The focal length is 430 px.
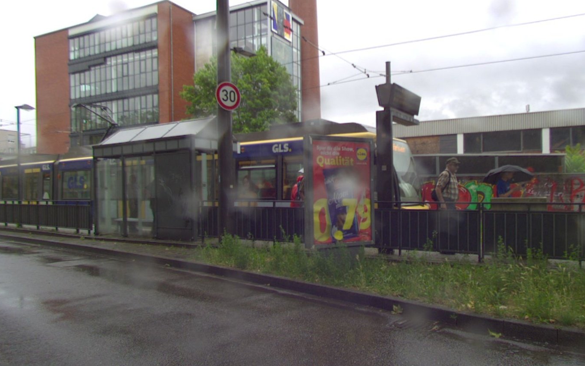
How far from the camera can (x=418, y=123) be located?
9319 millimetres

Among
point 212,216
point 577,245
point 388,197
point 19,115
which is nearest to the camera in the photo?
point 577,245

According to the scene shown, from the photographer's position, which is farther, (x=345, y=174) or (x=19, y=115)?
(x=19, y=115)

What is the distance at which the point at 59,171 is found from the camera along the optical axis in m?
19.6

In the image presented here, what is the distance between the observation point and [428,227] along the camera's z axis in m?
7.46

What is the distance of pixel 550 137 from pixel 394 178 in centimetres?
1661

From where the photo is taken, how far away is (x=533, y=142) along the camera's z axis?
20.7 metres

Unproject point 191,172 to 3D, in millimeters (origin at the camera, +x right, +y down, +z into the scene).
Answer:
(-2425, -240, 10628)

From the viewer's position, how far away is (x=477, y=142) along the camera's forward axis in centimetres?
2208

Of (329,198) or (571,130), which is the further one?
(571,130)

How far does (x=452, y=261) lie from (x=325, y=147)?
2.82 m

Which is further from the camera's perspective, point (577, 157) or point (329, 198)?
point (577, 157)

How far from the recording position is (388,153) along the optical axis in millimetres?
7962

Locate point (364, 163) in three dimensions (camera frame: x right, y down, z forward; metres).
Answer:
(1.28, -0.33, 7.53)

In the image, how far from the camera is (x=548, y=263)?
6.36 meters

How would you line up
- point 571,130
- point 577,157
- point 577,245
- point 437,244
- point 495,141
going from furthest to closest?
point 495,141 > point 571,130 > point 577,157 > point 437,244 > point 577,245

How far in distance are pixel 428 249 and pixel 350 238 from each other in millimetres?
1408

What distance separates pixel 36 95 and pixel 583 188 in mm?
51115

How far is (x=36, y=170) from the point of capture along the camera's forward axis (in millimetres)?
20695

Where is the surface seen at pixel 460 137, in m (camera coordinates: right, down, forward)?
(8.95, -2.37, 22.46)

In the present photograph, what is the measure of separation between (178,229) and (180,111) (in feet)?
101

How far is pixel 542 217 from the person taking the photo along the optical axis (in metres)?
6.50

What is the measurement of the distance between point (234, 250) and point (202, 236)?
8.47 ft
